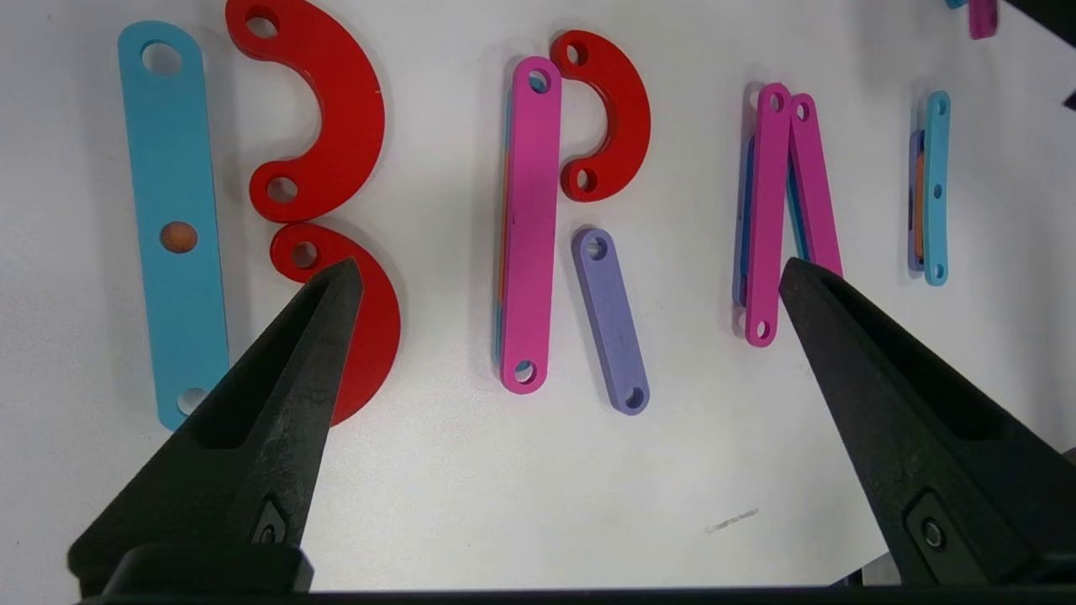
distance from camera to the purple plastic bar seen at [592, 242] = 23.7cm
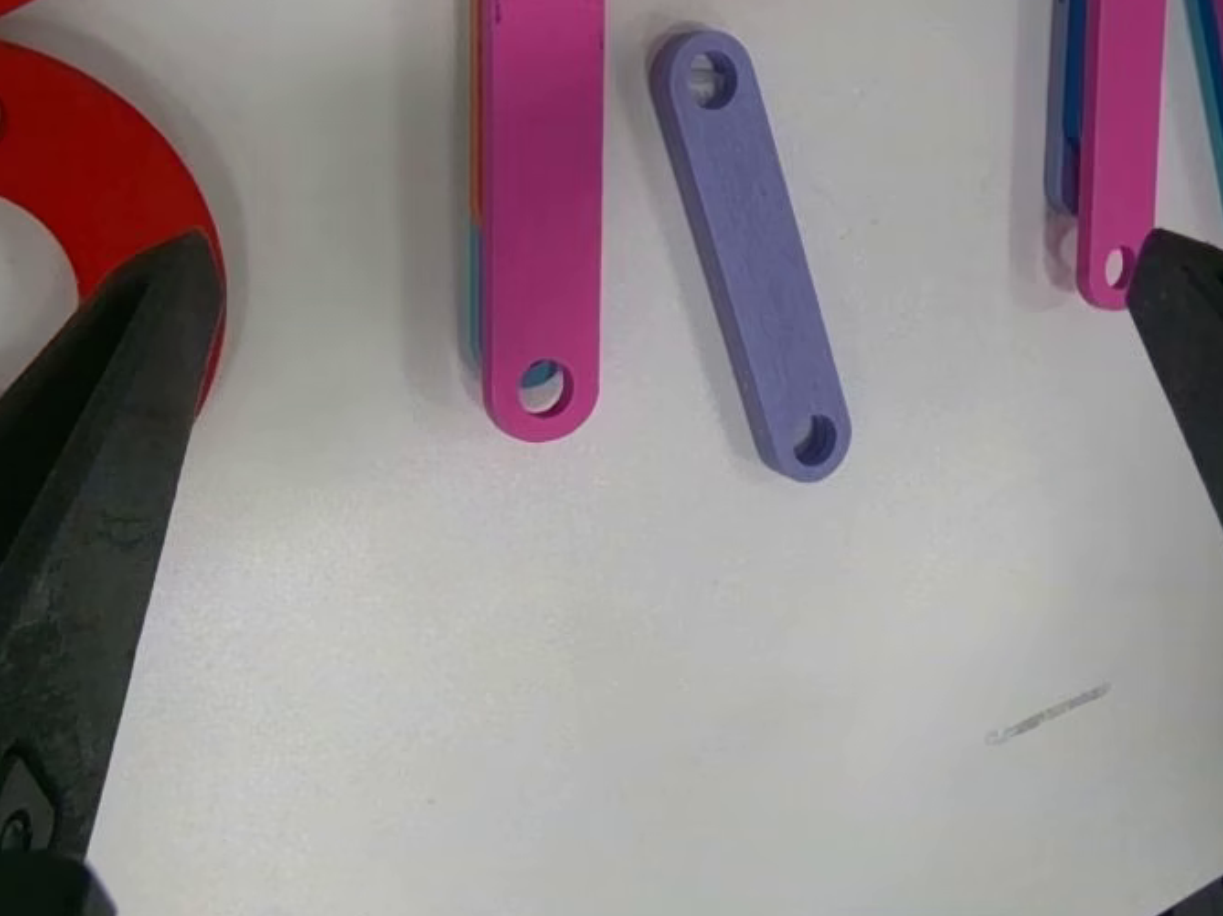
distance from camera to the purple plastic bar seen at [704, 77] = 20.9cm
